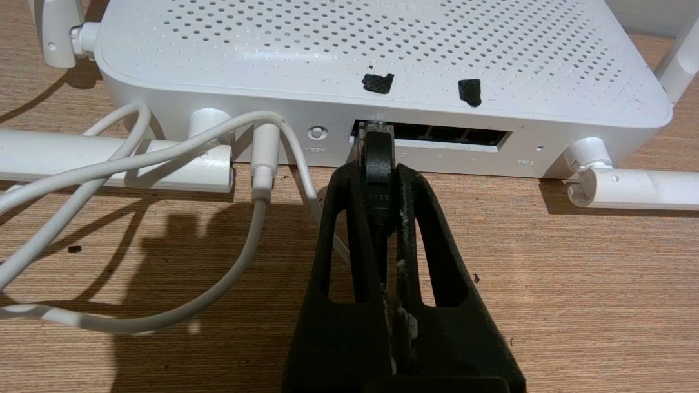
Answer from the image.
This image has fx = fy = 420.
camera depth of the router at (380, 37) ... 14.6 cm
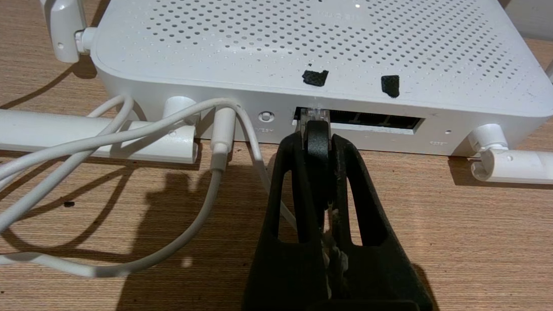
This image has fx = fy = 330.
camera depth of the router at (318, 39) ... 14.3 cm
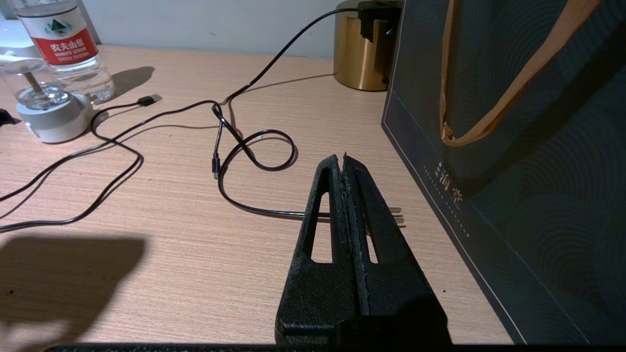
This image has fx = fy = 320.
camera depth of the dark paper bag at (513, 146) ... 20.3 cm
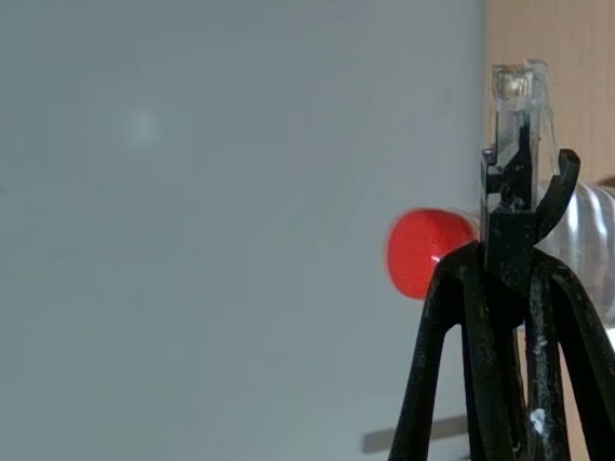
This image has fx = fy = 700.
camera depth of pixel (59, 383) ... 39.5 cm
